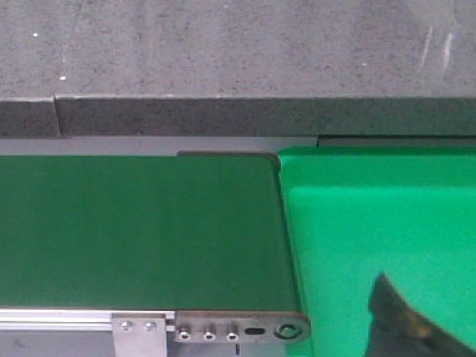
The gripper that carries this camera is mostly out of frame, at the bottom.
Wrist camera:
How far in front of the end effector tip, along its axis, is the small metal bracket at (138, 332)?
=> 8.9 in
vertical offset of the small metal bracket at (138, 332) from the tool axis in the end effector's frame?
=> down 5.9 in
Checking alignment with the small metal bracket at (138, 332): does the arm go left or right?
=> left
